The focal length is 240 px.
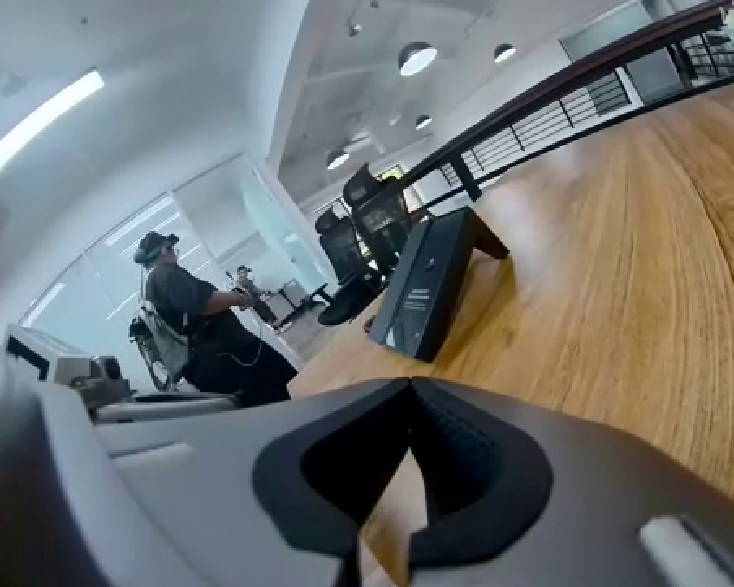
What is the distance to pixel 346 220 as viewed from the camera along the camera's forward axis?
2150 mm

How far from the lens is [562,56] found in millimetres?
2434

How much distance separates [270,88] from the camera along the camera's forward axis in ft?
5.731

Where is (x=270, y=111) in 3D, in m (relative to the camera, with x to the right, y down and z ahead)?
(-1.011, -1.711, 1.983)

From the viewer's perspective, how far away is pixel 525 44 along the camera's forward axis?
2.728 metres

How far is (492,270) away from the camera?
333 millimetres

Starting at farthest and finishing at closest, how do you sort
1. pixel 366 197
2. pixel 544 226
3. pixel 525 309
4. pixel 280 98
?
pixel 280 98, pixel 366 197, pixel 544 226, pixel 525 309

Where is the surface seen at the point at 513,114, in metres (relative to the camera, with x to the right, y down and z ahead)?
(0.541, -0.679, 0.677)

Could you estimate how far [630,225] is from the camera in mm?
178

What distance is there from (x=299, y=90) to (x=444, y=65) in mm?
4528

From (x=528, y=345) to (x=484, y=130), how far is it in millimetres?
1014

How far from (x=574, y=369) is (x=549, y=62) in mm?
6199

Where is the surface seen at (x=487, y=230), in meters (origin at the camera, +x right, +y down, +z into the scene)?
(0.162, -0.084, 0.296)

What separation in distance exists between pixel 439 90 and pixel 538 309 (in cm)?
683.8

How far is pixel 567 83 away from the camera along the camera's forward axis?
1.476 feet

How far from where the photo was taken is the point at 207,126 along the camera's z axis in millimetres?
2291

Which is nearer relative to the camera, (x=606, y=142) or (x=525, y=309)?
(x=525, y=309)

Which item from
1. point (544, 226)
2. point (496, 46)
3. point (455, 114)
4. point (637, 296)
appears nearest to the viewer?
point (637, 296)

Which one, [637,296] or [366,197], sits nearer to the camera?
[637,296]

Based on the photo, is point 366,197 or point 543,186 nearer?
point 543,186

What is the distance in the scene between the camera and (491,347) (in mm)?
228

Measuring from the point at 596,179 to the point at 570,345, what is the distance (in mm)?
368

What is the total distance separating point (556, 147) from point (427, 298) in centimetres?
89.3
